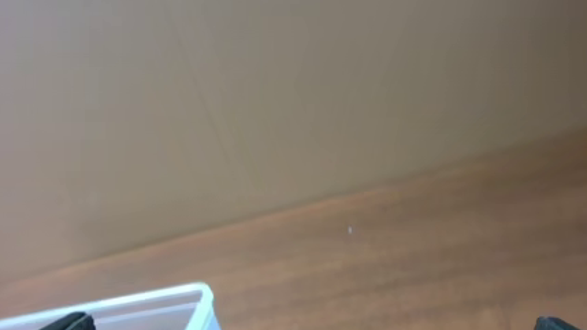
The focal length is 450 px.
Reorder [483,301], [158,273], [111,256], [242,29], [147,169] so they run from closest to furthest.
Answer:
[483,301]
[242,29]
[158,273]
[147,169]
[111,256]

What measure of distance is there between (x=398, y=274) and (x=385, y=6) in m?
0.324

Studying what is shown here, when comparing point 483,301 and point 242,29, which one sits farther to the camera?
point 242,29

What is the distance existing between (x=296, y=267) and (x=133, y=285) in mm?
247

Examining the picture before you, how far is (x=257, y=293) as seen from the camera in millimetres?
489

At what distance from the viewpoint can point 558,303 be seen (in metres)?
0.331

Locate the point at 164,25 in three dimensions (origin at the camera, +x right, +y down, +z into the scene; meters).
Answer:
(-0.165, -0.180, 0.584)

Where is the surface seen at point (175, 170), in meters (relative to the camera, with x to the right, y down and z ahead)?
(-0.173, 0.008, 0.666)

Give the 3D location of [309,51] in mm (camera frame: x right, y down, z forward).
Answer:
(22, -146, 576)

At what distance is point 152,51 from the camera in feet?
1.967

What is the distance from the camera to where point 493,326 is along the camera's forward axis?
33.4 centimetres

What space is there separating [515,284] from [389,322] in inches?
4.43

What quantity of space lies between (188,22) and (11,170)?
372mm

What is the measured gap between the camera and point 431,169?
62.0cm

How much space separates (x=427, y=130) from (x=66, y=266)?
62.5 centimetres

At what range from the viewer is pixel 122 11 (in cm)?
58.3

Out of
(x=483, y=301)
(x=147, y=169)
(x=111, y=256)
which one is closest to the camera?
(x=483, y=301)

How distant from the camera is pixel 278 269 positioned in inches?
20.58

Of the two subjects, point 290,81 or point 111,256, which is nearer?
point 290,81

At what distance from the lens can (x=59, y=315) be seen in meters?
0.388

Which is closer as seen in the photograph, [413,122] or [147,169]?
[413,122]

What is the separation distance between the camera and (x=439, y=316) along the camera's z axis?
1.189 feet

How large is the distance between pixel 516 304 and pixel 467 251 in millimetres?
89
